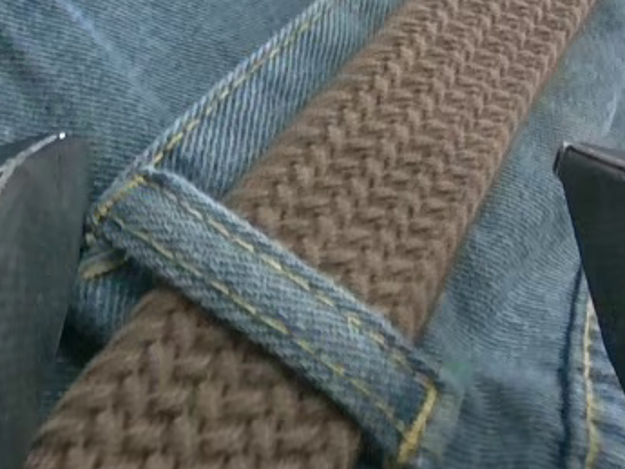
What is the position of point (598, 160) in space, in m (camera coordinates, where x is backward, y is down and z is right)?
(-0.093, -0.010, 0.036)

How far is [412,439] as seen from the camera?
3.57 inches

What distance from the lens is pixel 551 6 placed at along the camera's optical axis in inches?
5.36

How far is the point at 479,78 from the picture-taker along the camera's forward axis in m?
0.119

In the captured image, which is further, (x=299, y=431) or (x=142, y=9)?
(x=142, y=9)

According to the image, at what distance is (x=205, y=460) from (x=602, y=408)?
0.204 feet

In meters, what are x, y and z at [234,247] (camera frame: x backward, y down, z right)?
(-0.090, 0.001, -0.010)

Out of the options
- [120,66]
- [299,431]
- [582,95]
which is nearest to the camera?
[299,431]

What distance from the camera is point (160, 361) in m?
0.081

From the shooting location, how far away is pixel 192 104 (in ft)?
0.355

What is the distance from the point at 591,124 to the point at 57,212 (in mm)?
115

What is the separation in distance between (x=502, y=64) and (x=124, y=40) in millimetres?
64

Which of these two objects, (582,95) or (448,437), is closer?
(448,437)

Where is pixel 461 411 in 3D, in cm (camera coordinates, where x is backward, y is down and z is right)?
(-10.5, 2.5, 2.0)

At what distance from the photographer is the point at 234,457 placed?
0.261ft

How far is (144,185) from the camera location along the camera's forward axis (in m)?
0.093

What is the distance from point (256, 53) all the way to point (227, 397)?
0.058 meters

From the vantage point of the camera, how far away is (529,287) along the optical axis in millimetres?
123

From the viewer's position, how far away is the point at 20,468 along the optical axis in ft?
0.225

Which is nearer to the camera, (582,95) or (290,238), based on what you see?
(290,238)

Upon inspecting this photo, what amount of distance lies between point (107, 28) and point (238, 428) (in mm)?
65

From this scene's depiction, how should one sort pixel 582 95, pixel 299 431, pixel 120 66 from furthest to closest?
pixel 582 95 > pixel 120 66 > pixel 299 431
